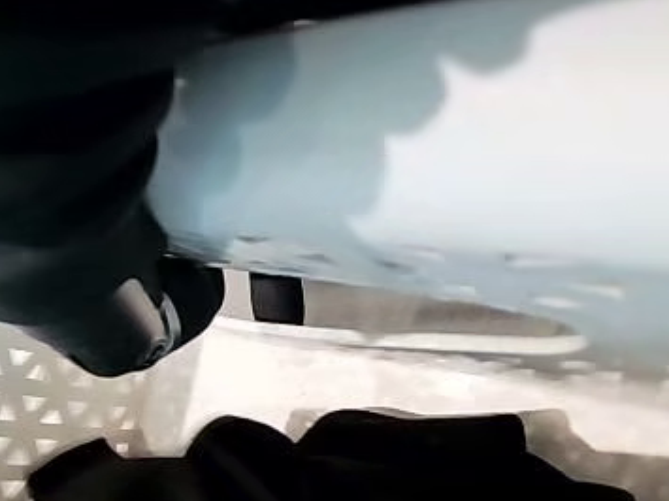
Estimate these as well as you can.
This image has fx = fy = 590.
(1) ok so pixel column 81, row 221 and pixel column 219, row 242, which one is further away from the camera in this shot
Solution: Pixel column 219, row 242.
(2) What depth would a depth sensor at the camera report for pixel column 622, row 364?
Solution: The depth is 4.8 inches.
(3) Quick one: depth of pixel column 221, row 164?
Solution: Maybe 3.0 inches.
(4) Need depth of pixel column 106, row 258 from the camera.
Solution: 2.9 inches from the camera.
